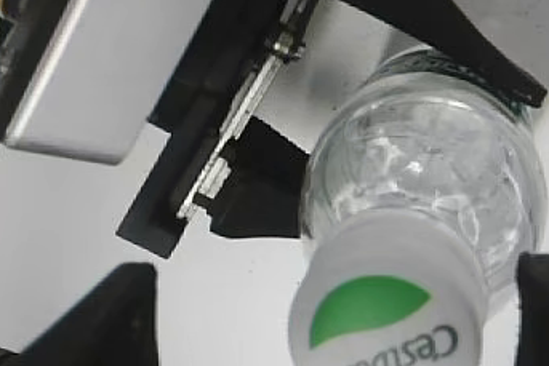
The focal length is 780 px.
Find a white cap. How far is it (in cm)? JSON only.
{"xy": [389, 310], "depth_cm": 11.6}
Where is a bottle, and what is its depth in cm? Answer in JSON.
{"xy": [424, 195], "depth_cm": 15.8}
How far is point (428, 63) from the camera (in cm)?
22.4
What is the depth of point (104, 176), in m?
0.33
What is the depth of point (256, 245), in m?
0.32
